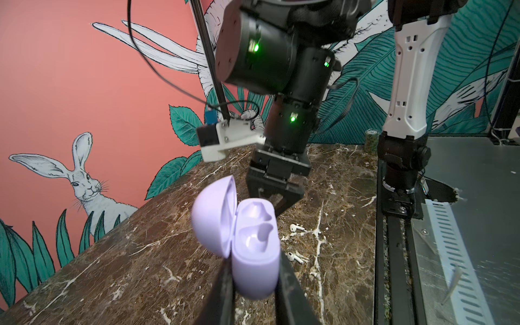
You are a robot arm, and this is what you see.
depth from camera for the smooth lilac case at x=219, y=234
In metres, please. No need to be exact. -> Around 0.07 metres
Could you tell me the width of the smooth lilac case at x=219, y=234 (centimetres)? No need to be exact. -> Around 3 centimetres
